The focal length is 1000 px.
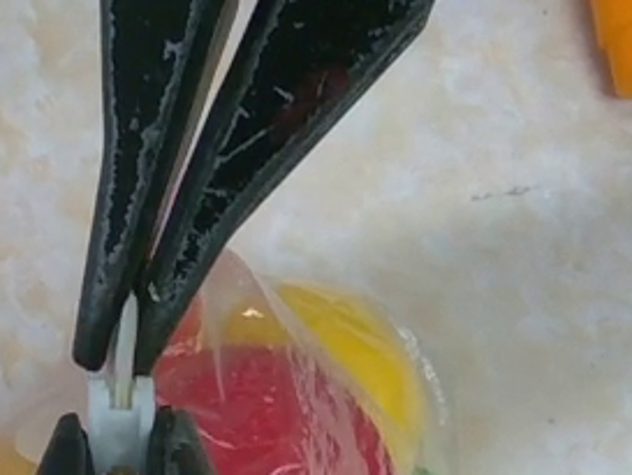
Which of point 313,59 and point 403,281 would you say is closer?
point 313,59

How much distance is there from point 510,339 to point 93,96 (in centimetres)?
20.2

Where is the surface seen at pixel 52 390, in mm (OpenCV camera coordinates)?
(-105, 61, 386)

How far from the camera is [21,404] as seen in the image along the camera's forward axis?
0.383 m

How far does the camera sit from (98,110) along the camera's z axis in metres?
0.434

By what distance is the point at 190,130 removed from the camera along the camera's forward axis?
13.1cm

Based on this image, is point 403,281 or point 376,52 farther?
point 403,281

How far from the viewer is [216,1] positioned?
11.6cm

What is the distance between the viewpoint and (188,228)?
0.131 m

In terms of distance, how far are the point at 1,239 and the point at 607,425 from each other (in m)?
0.249

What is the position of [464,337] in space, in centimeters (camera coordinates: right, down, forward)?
(5.5, 3.9, 40.0)

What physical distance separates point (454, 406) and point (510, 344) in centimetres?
3.3

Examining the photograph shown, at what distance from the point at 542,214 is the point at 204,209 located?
1.008 ft

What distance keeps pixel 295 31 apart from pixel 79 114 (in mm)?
335

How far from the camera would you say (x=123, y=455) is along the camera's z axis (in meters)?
0.126

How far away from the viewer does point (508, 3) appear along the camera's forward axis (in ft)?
1.495

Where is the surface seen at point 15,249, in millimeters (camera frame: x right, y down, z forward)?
(-127, 4, 408)

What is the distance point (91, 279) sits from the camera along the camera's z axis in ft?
0.457

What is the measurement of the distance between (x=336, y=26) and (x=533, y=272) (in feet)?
1.014

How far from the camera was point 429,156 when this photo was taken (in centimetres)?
42.8
